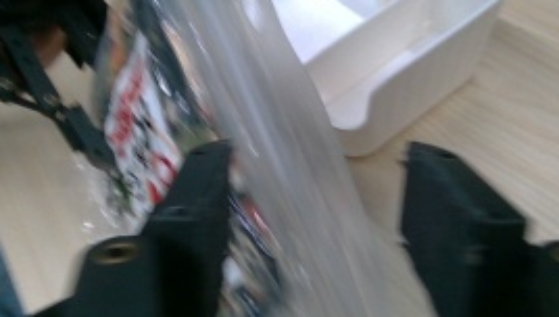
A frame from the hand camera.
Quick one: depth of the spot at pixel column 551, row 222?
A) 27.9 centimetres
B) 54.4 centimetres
A) 27.9 centimetres
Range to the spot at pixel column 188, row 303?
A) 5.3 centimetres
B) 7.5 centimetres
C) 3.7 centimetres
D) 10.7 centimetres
B) 7.5 centimetres
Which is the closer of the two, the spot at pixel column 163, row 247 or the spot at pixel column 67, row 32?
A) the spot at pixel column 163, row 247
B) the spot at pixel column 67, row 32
A) the spot at pixel column 163, row 247
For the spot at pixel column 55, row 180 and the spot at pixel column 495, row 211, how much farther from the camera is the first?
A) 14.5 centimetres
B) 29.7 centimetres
B) 29.7 centimetres
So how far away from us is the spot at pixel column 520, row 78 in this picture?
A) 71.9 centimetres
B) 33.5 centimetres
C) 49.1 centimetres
B) 33.5 centimetres
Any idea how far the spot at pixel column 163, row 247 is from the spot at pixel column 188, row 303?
1.1 centimetres
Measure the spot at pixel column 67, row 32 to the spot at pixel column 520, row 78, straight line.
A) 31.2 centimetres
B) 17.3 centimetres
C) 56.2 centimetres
A) 31.2 centimetres
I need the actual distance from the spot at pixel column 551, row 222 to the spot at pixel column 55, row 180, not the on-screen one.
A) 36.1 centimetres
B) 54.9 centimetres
A) 36.1 centimetres
